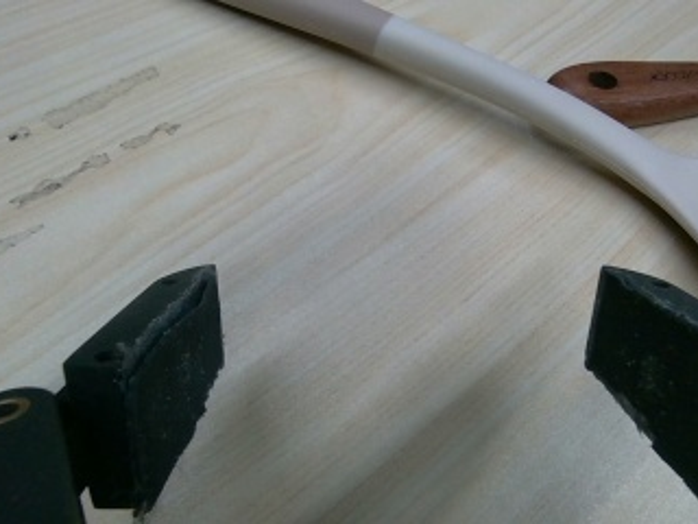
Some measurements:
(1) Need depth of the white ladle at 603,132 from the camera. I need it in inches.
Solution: 5.5in
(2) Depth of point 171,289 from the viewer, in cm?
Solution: 8.3cm
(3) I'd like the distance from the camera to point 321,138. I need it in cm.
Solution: 15.3cm
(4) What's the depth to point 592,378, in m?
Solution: 0.121m
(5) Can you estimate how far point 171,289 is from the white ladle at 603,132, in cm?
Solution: 13.0cm
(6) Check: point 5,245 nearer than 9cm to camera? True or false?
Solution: false
